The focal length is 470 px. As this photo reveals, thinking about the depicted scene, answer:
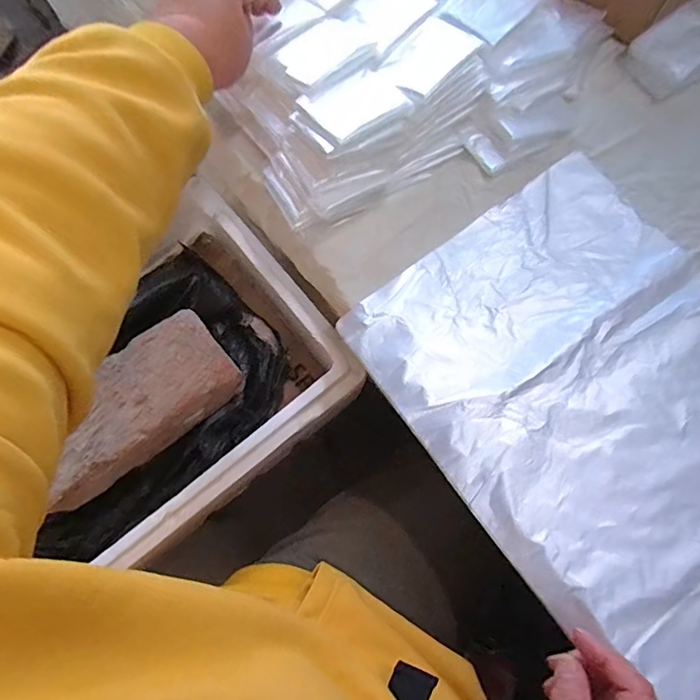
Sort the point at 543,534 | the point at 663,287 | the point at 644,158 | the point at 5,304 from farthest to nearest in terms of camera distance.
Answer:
the point at 644,158
the point at 663,287
the point at 543,534
the point at 5,304

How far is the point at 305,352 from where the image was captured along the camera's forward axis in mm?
585

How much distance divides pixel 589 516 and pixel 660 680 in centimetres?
11.9

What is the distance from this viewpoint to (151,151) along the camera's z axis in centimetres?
30.5

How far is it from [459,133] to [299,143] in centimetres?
16.0

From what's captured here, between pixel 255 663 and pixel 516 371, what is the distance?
302mm

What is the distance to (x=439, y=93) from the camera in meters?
0.43

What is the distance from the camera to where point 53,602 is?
152 mm

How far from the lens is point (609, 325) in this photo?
0.42 metres

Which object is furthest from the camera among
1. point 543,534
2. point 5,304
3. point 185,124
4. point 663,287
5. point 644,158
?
point 644,158

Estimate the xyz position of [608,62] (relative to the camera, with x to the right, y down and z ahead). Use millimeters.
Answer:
(261, -290, 493)

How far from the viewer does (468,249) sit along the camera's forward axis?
449 mm

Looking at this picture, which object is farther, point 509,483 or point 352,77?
point 352,77

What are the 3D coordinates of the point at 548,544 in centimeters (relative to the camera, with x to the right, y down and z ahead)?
(15.6, 15.4, 37.0)

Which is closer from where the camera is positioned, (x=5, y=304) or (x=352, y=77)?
(x=5, y=304)

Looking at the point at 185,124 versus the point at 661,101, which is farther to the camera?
the point at 661,101

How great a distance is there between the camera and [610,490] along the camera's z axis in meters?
0.38

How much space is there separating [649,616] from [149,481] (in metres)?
0.47

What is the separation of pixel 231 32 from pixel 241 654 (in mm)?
443

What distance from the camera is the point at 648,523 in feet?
1.23

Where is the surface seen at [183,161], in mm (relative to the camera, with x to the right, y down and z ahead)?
(-113, -127, 324)

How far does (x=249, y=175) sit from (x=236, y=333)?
0.579 feet

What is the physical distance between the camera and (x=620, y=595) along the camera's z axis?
0.36 metres
